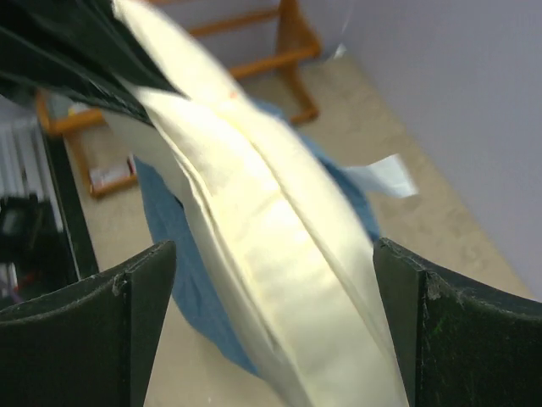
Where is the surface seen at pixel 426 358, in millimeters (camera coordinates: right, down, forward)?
(44, 44, 96)

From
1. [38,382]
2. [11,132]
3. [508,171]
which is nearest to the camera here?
[38,382]

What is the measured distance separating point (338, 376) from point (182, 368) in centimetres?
46.7

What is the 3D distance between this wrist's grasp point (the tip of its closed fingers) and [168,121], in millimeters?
74

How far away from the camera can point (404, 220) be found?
0.677 m

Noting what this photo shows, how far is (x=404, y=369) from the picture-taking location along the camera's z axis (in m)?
0.113

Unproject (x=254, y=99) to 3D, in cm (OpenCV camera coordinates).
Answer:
(-5.1, -25.0, 76.9)

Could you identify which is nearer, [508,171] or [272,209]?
[272,209]

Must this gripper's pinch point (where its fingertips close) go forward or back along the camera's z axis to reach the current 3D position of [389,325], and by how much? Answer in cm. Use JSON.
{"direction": "back", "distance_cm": 2.2}

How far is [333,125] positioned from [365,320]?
0.686 metres

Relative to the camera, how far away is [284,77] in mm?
786

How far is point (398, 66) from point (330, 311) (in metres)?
0.742

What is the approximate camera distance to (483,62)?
559 millimetres

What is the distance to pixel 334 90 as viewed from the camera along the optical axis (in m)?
0.818

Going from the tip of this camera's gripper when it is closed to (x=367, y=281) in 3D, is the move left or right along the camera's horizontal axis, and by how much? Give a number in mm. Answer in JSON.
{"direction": "right", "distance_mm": 39}

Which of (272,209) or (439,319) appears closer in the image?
(439,319)

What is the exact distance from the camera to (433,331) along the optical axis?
3.64 inches

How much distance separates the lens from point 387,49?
2.442 ft

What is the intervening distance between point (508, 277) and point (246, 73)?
0.637 metres

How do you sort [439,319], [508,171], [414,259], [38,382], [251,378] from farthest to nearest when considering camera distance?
[508,171]
[251,378]
[414,259]
[439,319]
[38,382]

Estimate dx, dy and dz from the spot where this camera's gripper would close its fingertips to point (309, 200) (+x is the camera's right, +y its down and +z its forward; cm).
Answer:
(1.6, -1.9, 0.2)

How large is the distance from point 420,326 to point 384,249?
0.126 feet

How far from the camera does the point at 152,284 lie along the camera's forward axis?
11.9 centimetres

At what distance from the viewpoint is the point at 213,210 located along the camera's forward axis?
0.145 metres

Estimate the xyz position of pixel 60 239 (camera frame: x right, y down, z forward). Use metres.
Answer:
(-0.384, 0.056, 0.584)

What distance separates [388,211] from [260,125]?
1.866ft

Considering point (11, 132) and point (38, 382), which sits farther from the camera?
point (11, 132)
